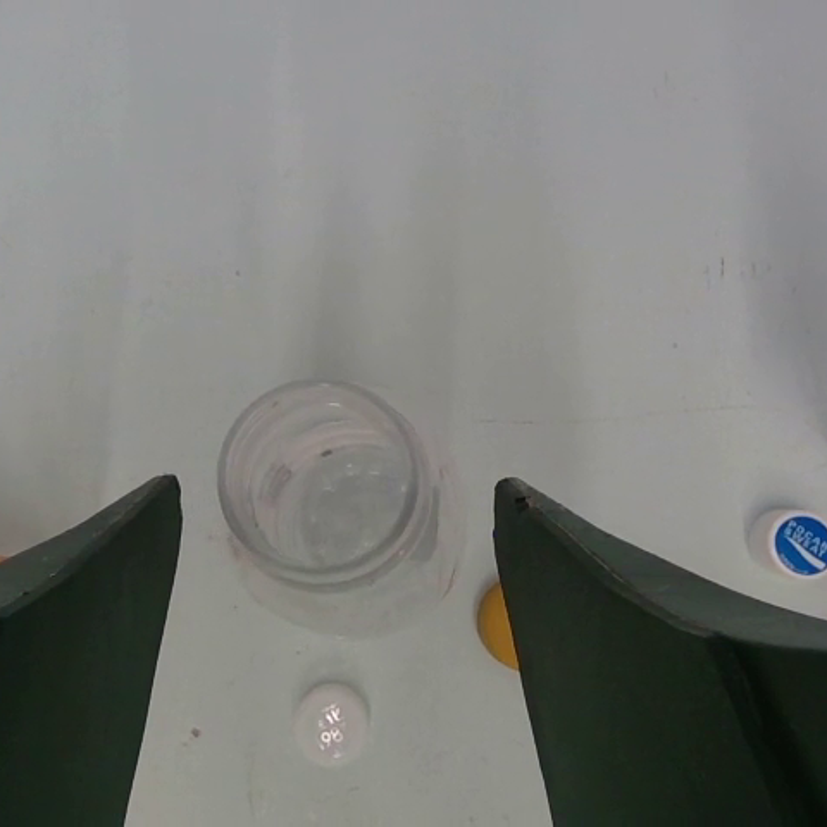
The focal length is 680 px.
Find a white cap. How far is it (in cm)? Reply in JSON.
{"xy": [329, 719], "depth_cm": 29.5}
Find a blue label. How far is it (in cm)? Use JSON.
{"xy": [805, 541], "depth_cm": 28.3}
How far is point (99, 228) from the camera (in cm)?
34.7
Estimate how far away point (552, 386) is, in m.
0.32
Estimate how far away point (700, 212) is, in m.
0.33
